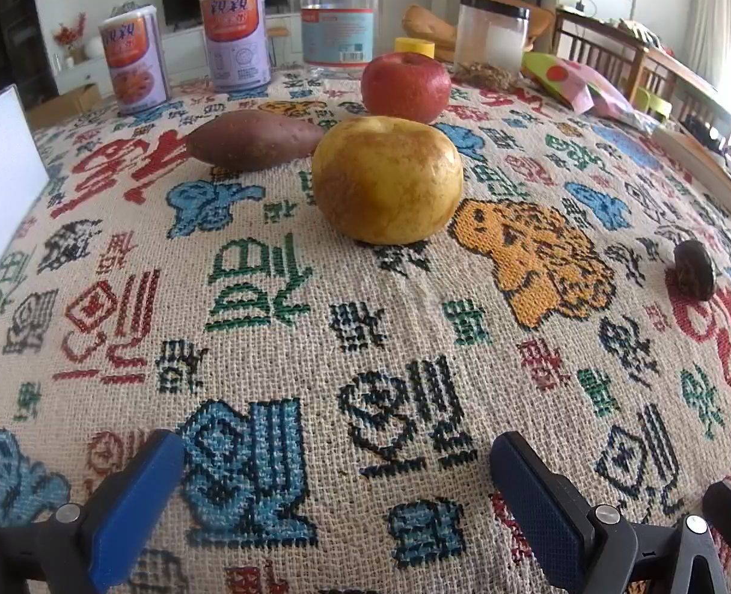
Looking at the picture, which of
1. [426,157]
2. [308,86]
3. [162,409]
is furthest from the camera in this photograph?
[308,86]

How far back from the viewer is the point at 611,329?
5.73 inches

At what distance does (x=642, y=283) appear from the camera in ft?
0.553

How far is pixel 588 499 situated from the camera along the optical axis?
0.311 ft

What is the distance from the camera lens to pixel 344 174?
5.45 inches

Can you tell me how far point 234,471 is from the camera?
98 millimetres

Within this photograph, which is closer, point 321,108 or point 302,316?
point 302,316

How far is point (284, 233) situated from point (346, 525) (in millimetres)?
129

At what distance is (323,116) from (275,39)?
2.355 metres

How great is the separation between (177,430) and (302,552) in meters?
0.057

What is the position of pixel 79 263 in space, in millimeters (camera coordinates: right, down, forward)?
(-151, -22, 154)

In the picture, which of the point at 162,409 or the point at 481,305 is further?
the point at 481,305

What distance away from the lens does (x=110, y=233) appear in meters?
0.171

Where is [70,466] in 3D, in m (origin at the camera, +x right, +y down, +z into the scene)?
(-0.103, 0.058, 0.089)

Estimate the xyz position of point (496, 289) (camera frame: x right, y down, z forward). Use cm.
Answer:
(5.7, -0.4, 15.4)

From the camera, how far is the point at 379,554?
0.085 m

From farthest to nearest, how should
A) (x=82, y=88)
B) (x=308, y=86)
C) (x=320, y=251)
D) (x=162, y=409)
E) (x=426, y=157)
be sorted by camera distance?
(x=82, y=88), (x=308, y=86), (x=320, y=251), (x=426, y=157), (x=162, y=409)

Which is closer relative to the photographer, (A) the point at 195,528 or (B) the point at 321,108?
(A) the point at 195,528

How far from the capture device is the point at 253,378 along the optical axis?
0.395ft

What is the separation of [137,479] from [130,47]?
389mm

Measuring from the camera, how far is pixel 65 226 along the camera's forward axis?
0.176 metres

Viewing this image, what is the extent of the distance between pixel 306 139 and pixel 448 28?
2.041m

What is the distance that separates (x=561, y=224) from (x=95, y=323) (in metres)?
0.248
